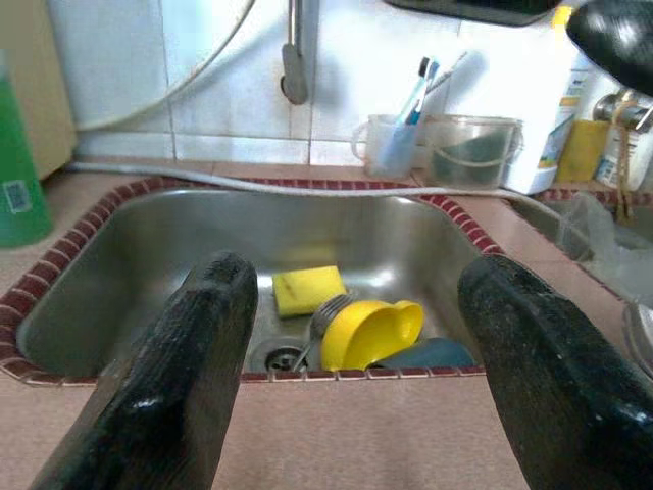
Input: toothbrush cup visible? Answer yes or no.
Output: yes
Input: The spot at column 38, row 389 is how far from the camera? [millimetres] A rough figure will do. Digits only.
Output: 222
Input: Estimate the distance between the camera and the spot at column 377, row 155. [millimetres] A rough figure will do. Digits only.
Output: 553
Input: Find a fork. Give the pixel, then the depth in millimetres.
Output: column 324, row 311, 436 mm
